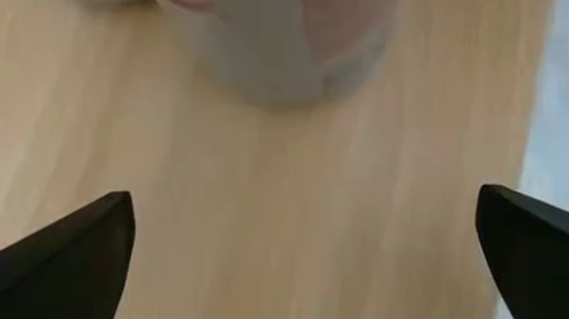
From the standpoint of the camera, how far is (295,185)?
156 millimetres

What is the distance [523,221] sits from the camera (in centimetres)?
9.4

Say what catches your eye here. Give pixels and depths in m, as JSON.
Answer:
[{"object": "shelf", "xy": [232, 196], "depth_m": 0.157}]

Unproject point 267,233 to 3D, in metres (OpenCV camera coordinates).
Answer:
(-0.006, 0.023, 0.154)

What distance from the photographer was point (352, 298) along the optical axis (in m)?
0.149

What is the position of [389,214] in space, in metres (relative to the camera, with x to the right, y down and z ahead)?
(0.032, 0.016, 0.152)

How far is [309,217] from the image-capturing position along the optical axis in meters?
0.154

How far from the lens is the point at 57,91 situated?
0.168m

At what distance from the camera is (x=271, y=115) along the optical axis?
6.30 inches

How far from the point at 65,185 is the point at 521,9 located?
0.527ft

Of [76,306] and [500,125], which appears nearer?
[76,306]

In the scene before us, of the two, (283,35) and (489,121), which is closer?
(283,35)

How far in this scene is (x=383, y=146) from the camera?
156mm

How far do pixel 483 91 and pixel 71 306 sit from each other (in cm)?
13.2

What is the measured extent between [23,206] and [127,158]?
3.9 cm

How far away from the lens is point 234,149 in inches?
6.28

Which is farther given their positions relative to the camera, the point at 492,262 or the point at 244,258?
the point at 244,258

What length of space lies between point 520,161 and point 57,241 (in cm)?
13.1
